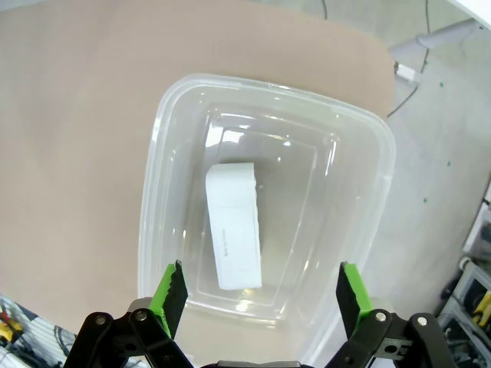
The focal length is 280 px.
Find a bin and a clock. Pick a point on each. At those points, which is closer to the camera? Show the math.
Bin: at (268, 87), depth ≈ 20.5 cm
Clock: at (234, 225), depth ≈ 27.4 cm
Comparison: 20.5 < 27.4
Answer: bin
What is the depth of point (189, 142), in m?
0.30
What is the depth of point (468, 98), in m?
0.99
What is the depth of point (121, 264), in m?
0.37
